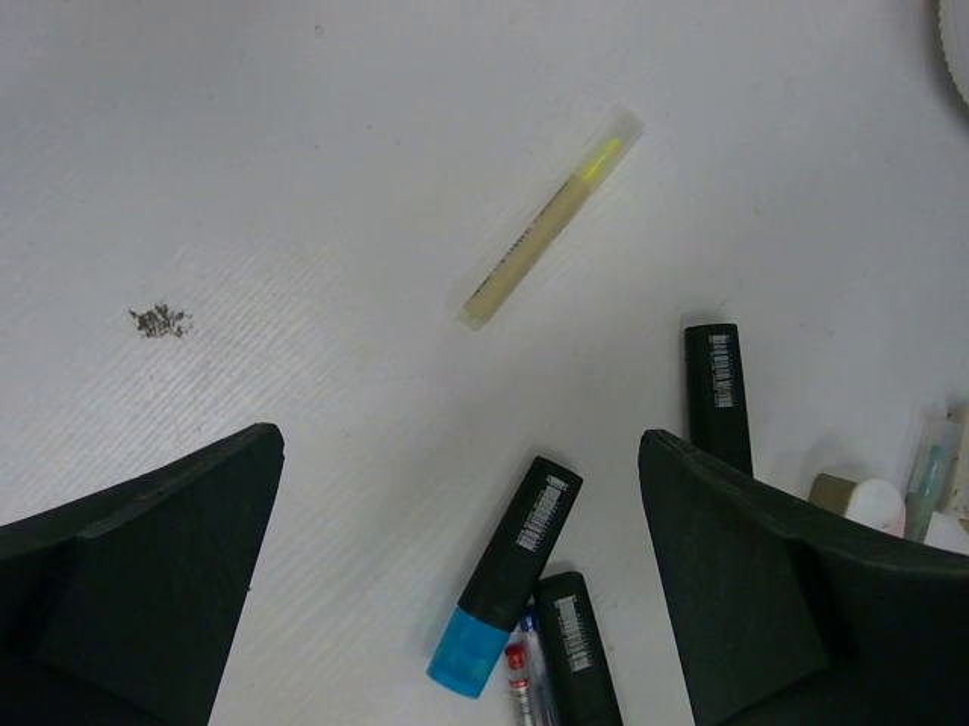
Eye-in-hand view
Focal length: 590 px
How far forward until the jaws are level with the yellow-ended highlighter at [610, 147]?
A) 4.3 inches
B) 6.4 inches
B
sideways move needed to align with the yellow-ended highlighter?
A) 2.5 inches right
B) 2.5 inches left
A
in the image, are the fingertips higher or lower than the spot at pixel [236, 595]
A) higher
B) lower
A
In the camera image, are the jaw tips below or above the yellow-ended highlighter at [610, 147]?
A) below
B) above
A
